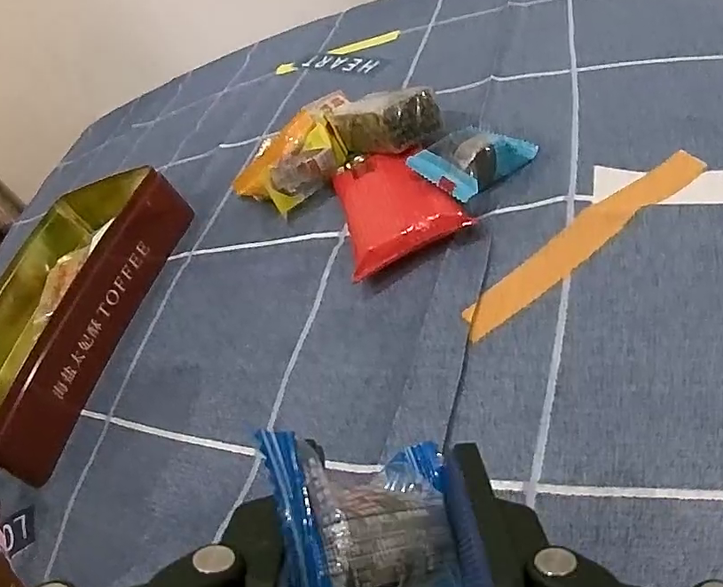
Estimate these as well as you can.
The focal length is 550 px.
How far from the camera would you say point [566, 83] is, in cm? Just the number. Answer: 29.2
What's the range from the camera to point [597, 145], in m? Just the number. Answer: 0.247
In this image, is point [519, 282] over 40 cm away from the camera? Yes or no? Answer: No.
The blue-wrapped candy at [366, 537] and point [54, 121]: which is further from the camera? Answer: point [54, 121]
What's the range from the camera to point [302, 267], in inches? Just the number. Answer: 11.5
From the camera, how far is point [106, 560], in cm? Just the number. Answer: 22.4
